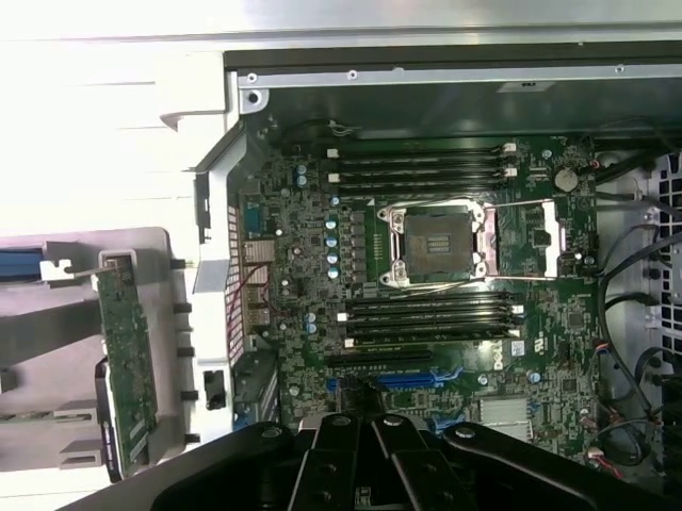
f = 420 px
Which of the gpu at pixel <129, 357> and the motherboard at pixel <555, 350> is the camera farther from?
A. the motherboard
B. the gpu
A
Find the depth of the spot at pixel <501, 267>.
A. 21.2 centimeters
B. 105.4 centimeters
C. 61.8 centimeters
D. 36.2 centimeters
D
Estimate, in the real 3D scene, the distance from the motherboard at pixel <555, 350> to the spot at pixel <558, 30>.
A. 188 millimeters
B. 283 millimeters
B
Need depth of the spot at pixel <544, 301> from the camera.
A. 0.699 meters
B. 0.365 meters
B
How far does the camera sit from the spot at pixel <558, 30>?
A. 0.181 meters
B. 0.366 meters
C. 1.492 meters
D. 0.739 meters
B
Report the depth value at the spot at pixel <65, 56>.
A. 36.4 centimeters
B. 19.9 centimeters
A
